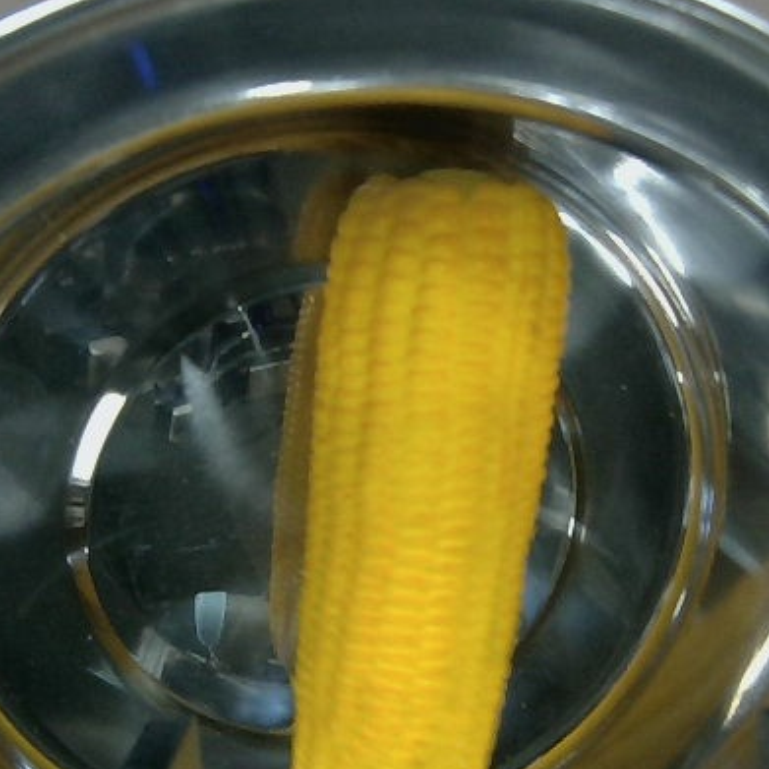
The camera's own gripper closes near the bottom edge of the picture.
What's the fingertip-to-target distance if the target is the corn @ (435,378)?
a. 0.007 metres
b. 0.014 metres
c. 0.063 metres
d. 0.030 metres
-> c.
